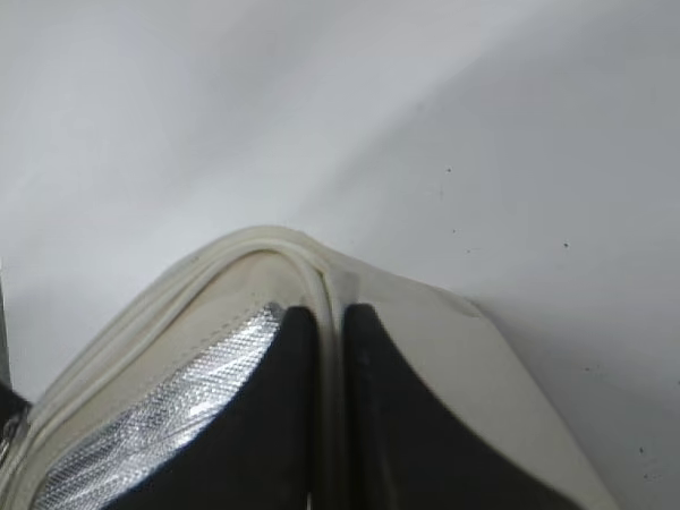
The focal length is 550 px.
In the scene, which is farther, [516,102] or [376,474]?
[516,102]

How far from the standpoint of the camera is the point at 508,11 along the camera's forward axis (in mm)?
265

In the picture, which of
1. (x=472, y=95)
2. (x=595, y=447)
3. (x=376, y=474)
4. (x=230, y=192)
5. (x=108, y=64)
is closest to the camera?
(x=376, y=474)

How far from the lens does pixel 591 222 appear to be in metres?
0.226

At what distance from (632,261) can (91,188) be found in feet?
1.185

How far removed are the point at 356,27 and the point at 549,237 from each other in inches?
6.51

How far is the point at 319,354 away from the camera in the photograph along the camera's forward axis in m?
0.104

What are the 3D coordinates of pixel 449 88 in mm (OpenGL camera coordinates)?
(54, 82, -273)

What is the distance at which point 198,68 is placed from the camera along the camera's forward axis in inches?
14.94

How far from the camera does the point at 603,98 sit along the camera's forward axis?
23.3 centimetres

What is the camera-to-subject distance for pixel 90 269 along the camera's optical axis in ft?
1.287

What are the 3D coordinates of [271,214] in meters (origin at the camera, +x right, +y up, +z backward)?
(-0.039, 0.023, -0.316)

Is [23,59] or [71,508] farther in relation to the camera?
[23,59]

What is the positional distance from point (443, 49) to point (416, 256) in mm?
108

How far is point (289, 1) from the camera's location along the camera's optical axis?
34.7 cm

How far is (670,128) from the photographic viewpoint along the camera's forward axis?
8.56 inches

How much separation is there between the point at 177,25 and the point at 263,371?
0.379 m
